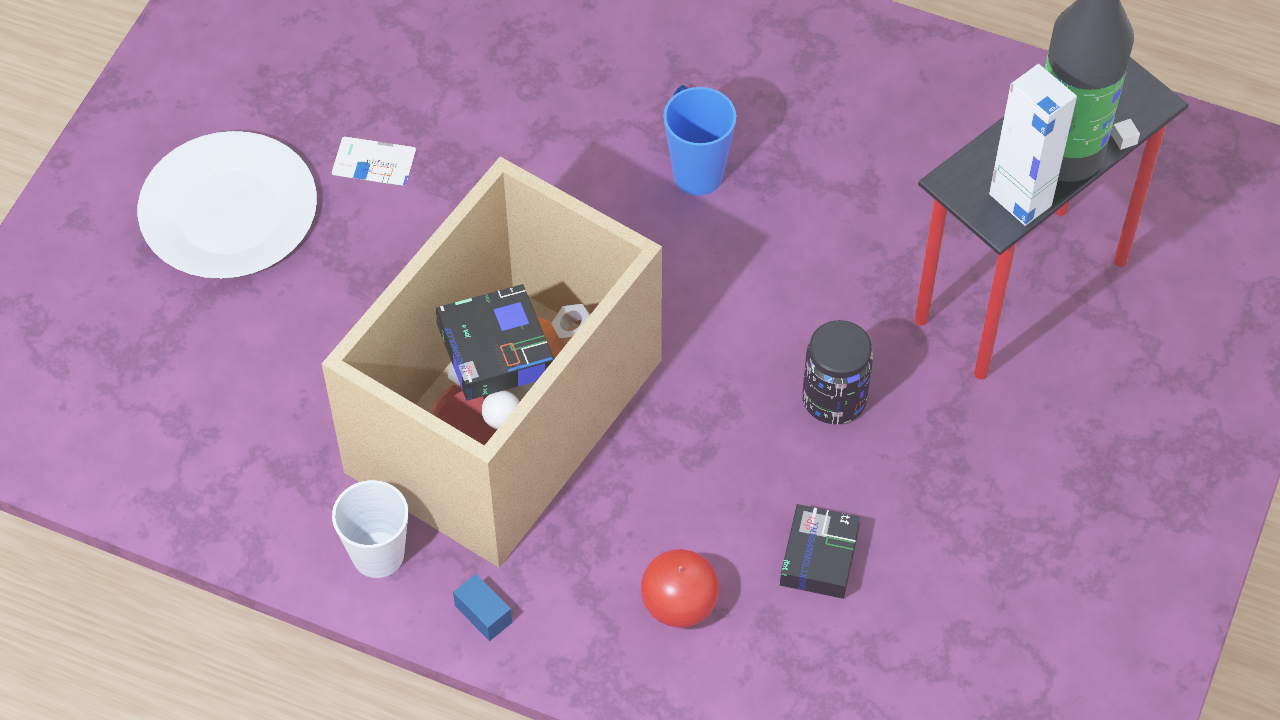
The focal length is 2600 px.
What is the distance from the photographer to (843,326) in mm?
2687

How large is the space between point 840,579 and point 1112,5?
2.103 feet

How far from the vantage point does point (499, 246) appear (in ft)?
9.01

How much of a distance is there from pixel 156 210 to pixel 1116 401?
42.21 inches

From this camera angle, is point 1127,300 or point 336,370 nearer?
point 336,370

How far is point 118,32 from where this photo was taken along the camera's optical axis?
12.478ft

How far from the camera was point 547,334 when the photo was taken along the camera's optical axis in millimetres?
2723

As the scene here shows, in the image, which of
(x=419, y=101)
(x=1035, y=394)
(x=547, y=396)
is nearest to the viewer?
(x=547, y=396)

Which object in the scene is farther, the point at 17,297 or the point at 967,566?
the point at 17,297

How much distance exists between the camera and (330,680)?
3263mm

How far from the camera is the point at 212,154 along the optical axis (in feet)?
9.59

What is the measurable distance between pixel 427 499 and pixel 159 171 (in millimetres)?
545

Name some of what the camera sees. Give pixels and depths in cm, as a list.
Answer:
- cup (699, 138): 290.8 cm
- box (820, 551): 264.0 cm

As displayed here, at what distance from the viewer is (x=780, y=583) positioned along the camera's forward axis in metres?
2.65

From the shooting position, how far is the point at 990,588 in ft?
8.70

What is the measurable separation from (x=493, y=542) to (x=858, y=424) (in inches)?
16.45

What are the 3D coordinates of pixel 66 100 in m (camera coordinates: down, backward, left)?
(-0.374, -3.739, 0.826)

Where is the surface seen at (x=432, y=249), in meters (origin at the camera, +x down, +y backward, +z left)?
(-0.111, -2.605, 0.208)
